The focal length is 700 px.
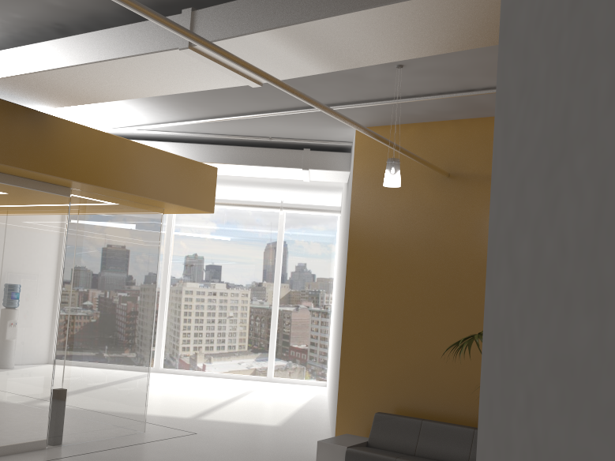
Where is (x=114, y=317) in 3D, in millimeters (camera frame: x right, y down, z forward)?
(-2652, 1195, 9454)

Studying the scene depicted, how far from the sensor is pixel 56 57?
644cm

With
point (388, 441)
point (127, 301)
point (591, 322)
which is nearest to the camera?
point (591, 322)

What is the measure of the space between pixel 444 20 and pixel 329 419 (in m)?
8.95

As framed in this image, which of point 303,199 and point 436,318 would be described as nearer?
point 436,318

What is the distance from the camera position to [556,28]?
1.14 m

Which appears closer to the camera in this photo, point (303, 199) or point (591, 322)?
point (591, 322)

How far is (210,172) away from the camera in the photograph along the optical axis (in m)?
10.4

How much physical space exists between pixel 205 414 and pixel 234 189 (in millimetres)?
5857

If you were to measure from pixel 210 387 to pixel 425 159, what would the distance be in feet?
30.0

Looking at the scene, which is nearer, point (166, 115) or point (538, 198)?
point (538, 198)

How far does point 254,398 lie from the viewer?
14.3m

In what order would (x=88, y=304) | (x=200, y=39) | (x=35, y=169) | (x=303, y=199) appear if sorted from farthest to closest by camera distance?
1. (x=303, y=199)
2. (x=88, y=304)
3. (x=35, y=169)
4. (x=200, y=39)

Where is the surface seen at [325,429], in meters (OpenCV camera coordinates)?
(0.30, 3.27, 11.47)

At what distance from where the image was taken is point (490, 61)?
6.92m

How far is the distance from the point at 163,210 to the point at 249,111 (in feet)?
7.00

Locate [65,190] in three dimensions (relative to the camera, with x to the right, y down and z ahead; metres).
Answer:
(-3.07, -0.51, 8.74)

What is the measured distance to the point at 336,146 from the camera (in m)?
11.0

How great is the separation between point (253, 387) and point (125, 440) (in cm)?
690

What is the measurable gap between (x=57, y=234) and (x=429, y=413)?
515 cm

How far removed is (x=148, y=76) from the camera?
643cm

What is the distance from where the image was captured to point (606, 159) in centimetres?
90

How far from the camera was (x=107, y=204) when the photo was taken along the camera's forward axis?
30.7 ft
